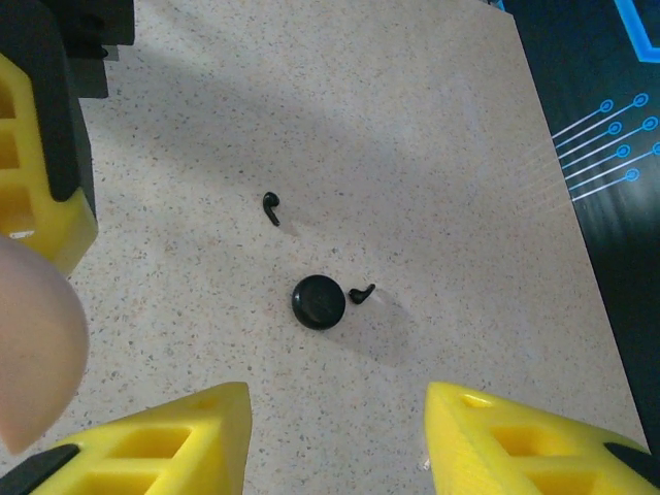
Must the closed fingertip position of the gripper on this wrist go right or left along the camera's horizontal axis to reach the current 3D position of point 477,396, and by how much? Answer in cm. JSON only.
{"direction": "right", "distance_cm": 2.8}

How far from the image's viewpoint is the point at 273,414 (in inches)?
12.70

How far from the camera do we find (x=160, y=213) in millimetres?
332

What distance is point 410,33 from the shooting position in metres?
0.564

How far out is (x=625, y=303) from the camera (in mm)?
547

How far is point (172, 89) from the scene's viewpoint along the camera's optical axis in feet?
1.223

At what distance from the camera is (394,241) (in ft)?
1.422

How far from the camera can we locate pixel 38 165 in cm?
8.3

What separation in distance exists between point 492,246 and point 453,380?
17.9 cm

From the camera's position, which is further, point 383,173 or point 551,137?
point 551,137

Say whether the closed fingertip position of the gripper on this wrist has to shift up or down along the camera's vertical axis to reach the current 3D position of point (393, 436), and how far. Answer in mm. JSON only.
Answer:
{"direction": "down", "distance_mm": 133}

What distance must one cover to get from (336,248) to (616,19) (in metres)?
0.547

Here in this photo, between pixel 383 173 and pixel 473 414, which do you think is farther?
pixel 383 173

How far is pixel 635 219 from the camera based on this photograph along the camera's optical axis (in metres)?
0.540

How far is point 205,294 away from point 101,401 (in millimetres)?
103

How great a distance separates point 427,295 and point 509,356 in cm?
12.7

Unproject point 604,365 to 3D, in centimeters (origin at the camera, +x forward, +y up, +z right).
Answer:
(52.7, -15.0, 36.1)

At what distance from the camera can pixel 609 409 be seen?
1.655ft

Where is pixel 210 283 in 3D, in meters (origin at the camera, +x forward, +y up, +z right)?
(0.333, -0.026, -0.099)

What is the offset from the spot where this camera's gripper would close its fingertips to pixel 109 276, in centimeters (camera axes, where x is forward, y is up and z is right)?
(20.8, 1.6, -16.7)

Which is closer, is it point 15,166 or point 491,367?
point 15,166

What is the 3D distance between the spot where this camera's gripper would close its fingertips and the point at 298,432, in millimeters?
261

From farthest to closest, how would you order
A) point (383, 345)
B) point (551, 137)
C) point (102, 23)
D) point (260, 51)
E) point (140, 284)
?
1. point (551, 137)
2. point (260, 51)
3. point (383, 345)
4. point (140, 284)
5. point (102, 23)

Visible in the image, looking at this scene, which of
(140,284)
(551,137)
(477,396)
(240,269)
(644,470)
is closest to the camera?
(644,470)

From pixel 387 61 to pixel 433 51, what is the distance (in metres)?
0.101

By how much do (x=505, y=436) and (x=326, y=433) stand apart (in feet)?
0.965

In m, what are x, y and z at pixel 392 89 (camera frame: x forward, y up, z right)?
(0.510, 0.206, 0.077)
